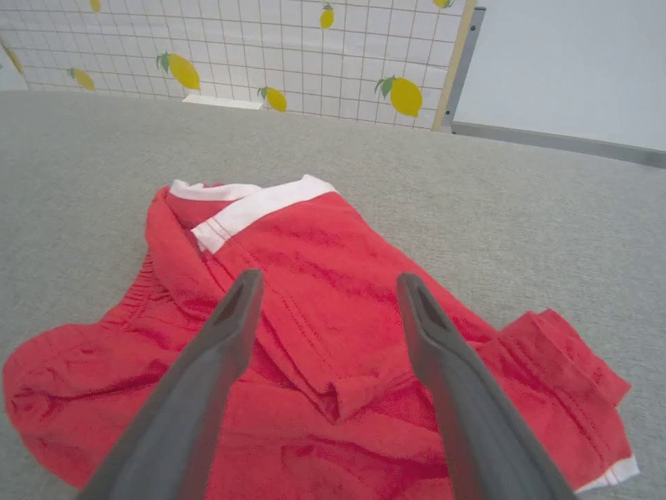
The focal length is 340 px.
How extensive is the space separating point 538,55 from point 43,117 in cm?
106.9

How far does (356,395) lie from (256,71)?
3.026 feet

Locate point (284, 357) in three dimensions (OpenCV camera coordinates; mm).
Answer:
(-25, 55, 173)

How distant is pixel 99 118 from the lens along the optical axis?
38.1 cm

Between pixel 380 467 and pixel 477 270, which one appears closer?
pixel 380 467

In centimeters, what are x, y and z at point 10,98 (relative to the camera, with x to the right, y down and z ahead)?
(-44.1, -20.8, 43.0)

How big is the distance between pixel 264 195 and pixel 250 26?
777 millimetres

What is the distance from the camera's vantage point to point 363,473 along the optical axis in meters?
0.154

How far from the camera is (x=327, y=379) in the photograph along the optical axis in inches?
6.39

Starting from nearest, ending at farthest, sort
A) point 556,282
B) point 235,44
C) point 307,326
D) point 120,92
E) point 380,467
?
point 380,467
point 307,326
point 556,282
point 235,44
point 120,92

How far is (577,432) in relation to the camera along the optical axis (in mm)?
156

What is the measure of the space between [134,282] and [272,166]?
0.530ft

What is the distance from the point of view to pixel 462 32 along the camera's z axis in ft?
2.418

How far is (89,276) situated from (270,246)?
0.128 meters

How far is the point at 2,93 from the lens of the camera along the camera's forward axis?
447mm

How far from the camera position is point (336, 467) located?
0.153 metres

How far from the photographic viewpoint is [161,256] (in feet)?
0.640

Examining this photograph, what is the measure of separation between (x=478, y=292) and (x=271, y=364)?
0.141 m

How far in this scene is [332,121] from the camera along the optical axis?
408 mm

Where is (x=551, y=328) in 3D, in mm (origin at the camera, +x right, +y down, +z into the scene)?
(108, 39, 173)

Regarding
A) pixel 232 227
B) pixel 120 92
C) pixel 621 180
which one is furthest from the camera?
pixel 120 92

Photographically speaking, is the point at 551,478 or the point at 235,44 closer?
the point at 551,478

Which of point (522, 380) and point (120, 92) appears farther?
point (120, 92)
